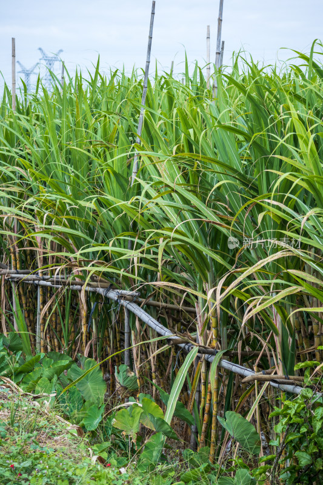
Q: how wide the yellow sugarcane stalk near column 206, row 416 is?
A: Just about 0.03 m.
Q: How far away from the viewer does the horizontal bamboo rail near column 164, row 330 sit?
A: The horizontal bamboo rail near column 164, row 330 sits about 4.24 m away.
